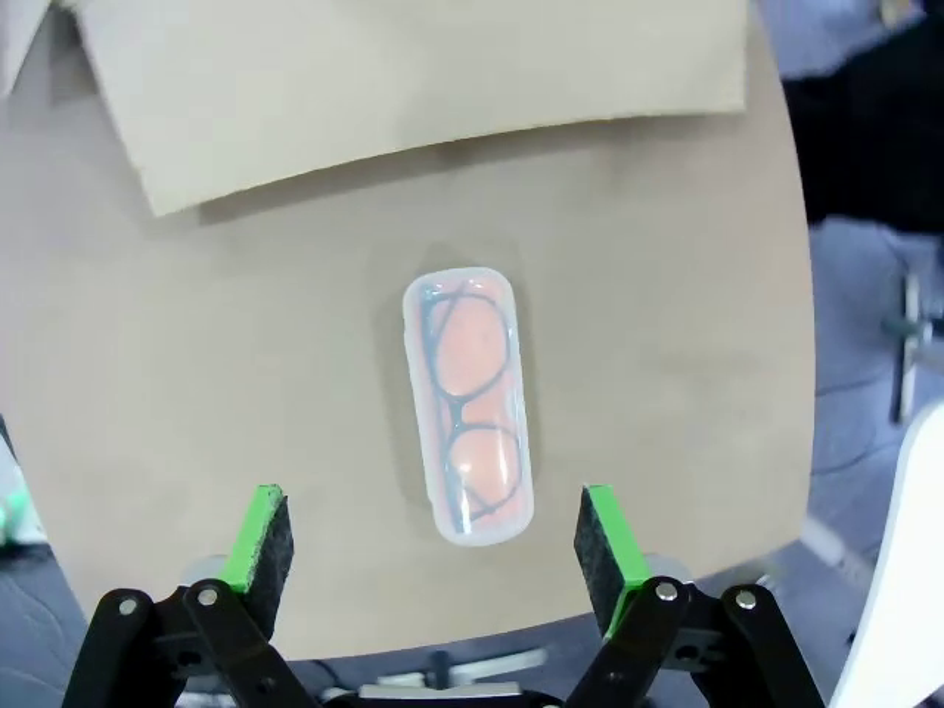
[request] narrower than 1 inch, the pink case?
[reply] nope
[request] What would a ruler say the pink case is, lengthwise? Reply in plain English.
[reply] It's about 6.6 inches long.
